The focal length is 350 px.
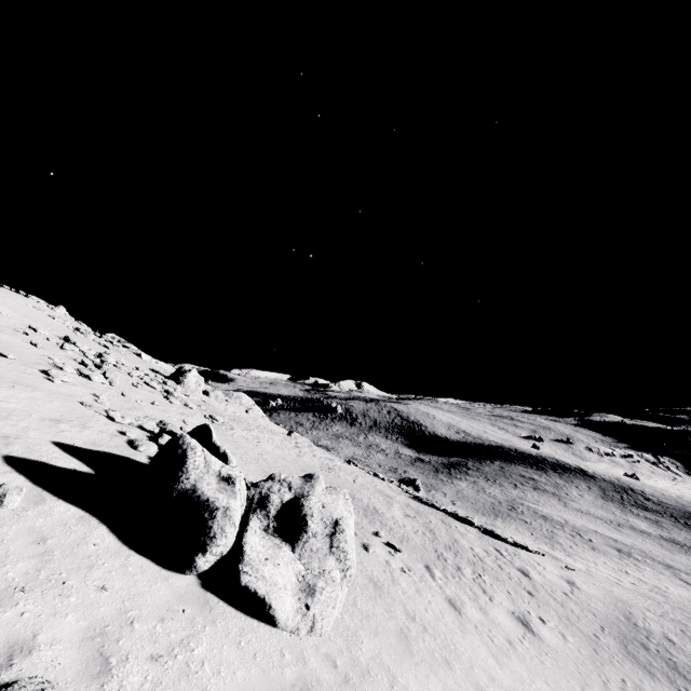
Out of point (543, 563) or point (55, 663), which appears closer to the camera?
point (55, 663)

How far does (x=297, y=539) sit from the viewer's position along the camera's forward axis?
911cm

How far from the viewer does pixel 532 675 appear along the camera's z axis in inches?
400

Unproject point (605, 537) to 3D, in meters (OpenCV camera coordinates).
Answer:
(30.49, 22.50, 40.56)

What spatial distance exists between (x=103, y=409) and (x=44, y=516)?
818 centimetres

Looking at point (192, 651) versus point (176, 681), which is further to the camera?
point (192, 651)

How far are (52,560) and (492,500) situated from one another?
2041 inches

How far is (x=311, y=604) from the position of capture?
7992mm

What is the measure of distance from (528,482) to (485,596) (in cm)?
6029

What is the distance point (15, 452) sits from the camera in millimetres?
8688

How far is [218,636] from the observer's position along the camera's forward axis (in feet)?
20.8

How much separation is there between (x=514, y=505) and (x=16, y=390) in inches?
2064

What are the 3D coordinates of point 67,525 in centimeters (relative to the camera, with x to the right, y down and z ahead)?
(-579, 374, 720)

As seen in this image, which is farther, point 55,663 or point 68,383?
point 68,383

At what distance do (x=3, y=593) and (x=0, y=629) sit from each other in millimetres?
670

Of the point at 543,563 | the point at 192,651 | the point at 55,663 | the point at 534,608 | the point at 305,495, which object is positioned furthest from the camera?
the point at 543,563

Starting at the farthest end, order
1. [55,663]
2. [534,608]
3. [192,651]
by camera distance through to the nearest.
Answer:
1. [534,608]
2. [192,651]
3. [55,663]

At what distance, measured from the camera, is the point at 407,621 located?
10000 mm

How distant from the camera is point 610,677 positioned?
1160 centimetres

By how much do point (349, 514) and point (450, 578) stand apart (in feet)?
24.2

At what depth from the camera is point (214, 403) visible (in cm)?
3506

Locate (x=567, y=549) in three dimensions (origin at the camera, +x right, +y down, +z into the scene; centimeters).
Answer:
(2133, 1957, 3322)

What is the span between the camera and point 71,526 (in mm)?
7223
